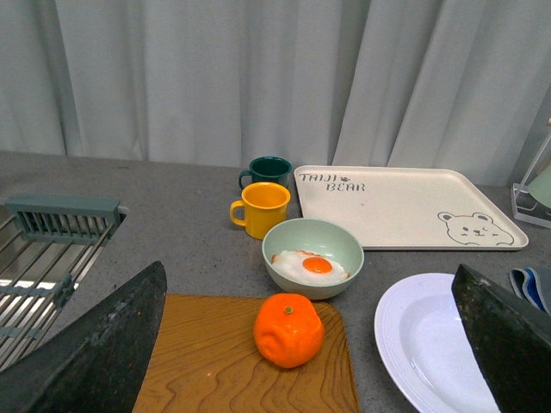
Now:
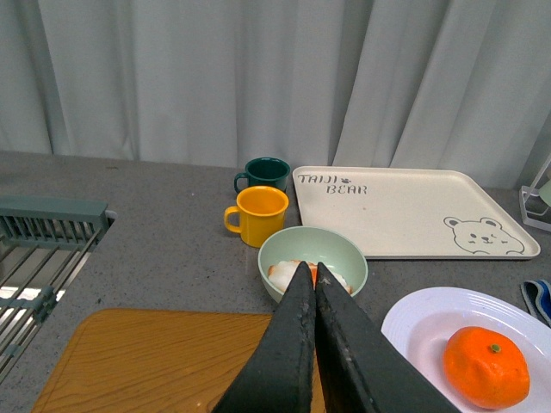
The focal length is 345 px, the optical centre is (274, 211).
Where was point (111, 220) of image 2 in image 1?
[123, 216]
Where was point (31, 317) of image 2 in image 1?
[51, 302]
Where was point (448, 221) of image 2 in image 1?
[442, 216]
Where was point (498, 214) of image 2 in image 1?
[490, 209]
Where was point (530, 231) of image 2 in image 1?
[520, 224]
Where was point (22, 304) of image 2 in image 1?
[41, 292]
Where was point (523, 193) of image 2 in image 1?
[515, 190]
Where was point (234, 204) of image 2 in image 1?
[239, 199]
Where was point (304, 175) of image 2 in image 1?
[305, 174]
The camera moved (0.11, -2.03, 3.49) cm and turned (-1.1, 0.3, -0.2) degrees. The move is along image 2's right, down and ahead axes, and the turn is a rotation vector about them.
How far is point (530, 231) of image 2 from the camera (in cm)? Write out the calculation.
Match in image 1: (520, 224)
Lens distortion: small
With the camera's turn undone = (520, 224) rotated by (1.1, -0.3, 0.2) degrees = (517, 218)
Shift in x = 517 - 530 = -13 px
Pixels from centre = 517 - 274 = 243 px
Depth = (focal length · move right - pixels from centre · move ahead) / shift = (345 · 0.11 - 243 · 3.49) / (-13) = (37.95 - 848.07) / (-13) = -810.12 / (-13) = 62.3 cm
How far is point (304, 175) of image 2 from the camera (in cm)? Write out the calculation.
Match in image 1: (305, 174)
Lens distortion: small
With the camera's turn undone = (305, 174) rotated by (1.1, -0.3, 0.2) degrees = (303, 167)
Shift in y = 167 - 175 = -8 px, too small to triangulate
Depth by eye ≈ 70.3 cm
